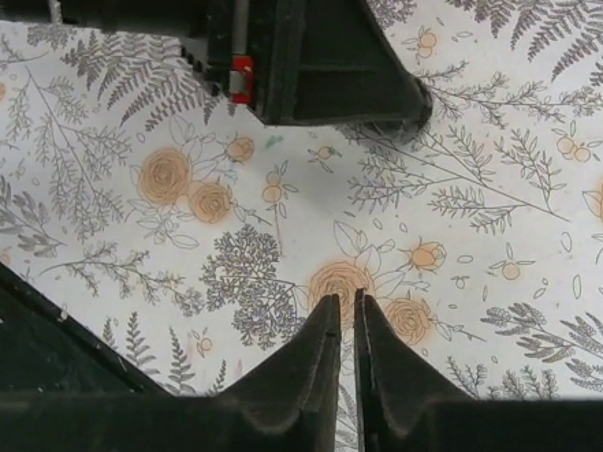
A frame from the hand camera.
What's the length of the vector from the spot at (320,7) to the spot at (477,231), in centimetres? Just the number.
15.1
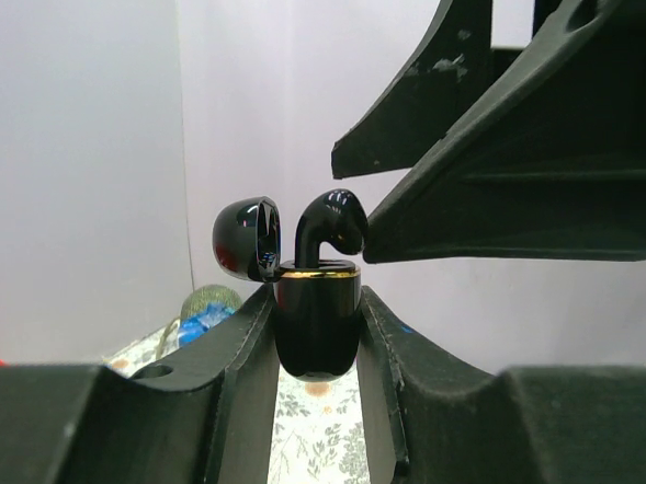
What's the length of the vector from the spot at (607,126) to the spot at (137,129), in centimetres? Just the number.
79.7
